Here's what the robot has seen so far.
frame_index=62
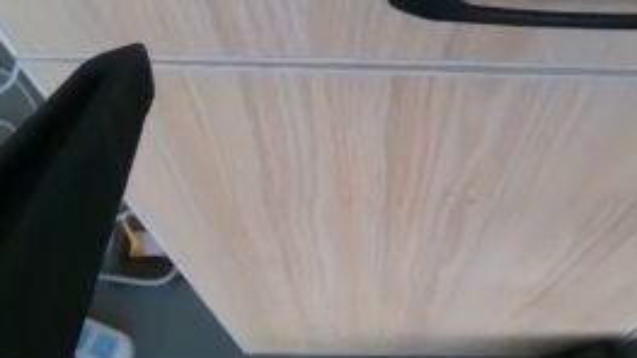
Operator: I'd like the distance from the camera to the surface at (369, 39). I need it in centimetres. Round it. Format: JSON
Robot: {"result_cm": 32}
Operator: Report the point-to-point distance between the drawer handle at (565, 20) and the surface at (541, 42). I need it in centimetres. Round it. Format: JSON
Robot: {"result_cm": 5}
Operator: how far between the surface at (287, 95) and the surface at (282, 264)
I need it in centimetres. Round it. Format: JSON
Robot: {"result_cm": 28}
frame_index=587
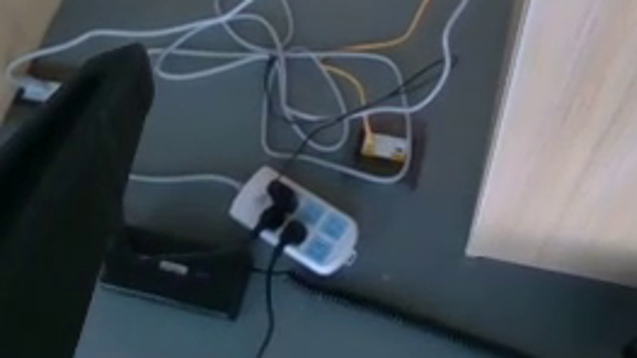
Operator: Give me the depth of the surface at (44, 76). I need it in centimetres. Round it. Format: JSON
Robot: {"result_cm": 121}
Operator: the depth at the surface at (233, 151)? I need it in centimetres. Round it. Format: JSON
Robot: {"result_cm": 114}
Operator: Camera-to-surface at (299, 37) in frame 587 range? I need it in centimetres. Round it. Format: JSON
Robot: {"result_cm": 119}
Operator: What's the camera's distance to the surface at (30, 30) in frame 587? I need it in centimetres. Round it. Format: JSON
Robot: {"result_cm": 119}
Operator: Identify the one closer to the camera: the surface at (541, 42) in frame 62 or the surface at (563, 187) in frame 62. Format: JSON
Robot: {"result": "surface at (541, 42) in frame 62"}
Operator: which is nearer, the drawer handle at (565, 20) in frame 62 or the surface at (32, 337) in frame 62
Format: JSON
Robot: {"result": "surface at (32, 337) in frame 62"}
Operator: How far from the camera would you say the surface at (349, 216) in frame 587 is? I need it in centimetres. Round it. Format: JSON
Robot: {"result_cm": 110}
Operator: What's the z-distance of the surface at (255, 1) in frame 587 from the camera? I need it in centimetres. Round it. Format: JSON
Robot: {"result_cm": 121}
